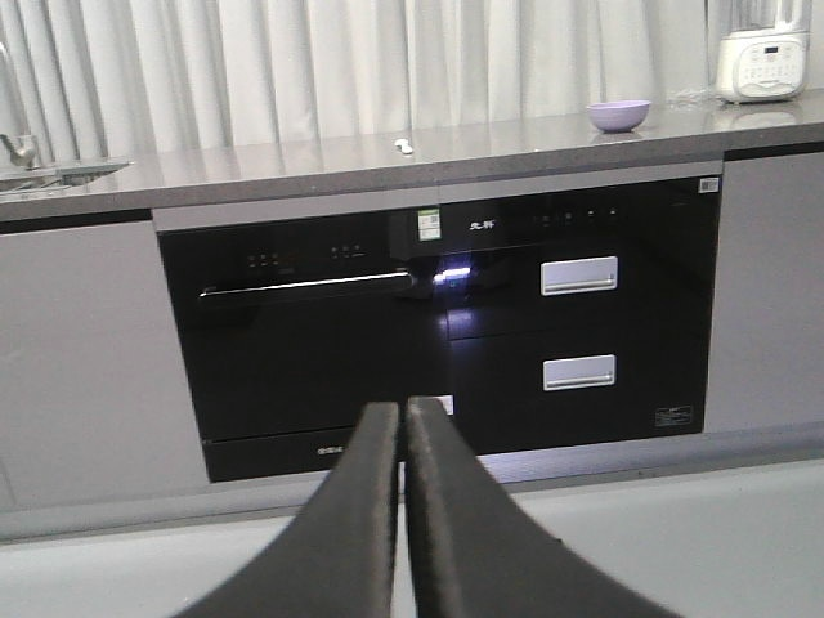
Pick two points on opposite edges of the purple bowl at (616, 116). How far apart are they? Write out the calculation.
True size: about 11.2 cm
Endpoints: (590, 116), (645, 116)
Size in the image = 645 - 590 = 55 px
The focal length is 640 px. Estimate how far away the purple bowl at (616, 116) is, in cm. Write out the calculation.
Distance = focal length * true size / size in the image = 640 * 11.2 / 55 = 130.3 cm
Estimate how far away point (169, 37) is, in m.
1.833
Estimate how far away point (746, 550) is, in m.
1.310
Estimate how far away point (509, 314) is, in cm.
140.3
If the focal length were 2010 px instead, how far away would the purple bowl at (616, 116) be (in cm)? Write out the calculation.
Distance = focal length * true size / size in the image = 2010 * 11.2 / 55 = 409.3 cm
